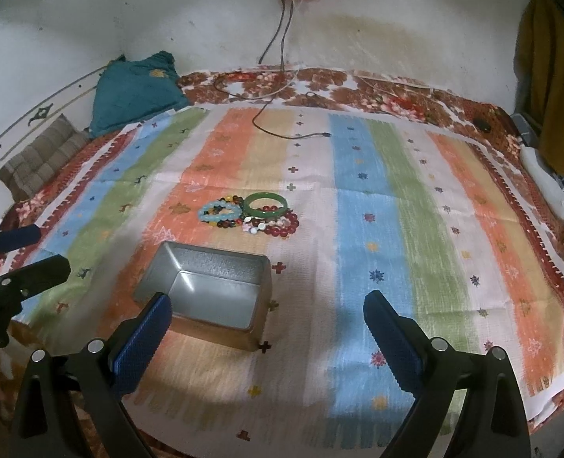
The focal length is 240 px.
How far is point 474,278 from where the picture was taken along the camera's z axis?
306 millimetres

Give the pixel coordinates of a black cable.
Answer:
(303, 137)

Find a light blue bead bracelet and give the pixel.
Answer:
(219, 212)

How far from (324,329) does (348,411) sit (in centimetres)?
10.6

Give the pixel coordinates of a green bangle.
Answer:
[264,203]

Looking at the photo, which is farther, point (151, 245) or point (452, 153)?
point (452, 153)

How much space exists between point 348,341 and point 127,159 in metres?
0.668

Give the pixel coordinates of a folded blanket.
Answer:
[40, 157]

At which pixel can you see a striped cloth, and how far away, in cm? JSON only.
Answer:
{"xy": [429, 248], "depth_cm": 35.4}

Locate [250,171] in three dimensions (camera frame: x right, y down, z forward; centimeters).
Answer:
(-6.5, -11.8, 48.6)

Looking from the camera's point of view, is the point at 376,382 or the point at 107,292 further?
the point at 107,292

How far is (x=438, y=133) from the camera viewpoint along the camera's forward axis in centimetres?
66.0

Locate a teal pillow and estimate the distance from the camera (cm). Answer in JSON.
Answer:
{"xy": [134, 91], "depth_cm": 72.0}

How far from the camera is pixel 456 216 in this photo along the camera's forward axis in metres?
0.405

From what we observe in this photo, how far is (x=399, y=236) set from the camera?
0.370 m

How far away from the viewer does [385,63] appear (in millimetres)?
811

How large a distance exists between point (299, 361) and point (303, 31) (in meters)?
1.130

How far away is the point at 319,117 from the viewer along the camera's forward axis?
0.671m

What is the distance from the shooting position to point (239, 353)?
0.814 ft

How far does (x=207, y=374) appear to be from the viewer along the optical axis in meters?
0.225

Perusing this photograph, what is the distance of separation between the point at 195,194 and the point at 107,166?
34.8cm

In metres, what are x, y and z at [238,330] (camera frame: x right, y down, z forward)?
(-0.040, 0.095, 0.209)

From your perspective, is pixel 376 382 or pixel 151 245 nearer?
pixel 376 382
